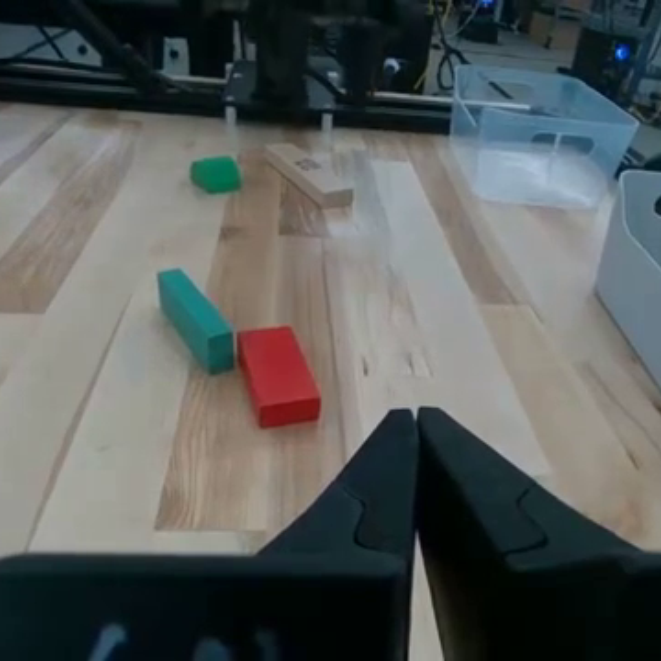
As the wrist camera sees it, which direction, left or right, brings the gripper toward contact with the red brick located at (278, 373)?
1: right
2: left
2

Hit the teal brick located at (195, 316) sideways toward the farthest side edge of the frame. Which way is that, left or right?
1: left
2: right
2

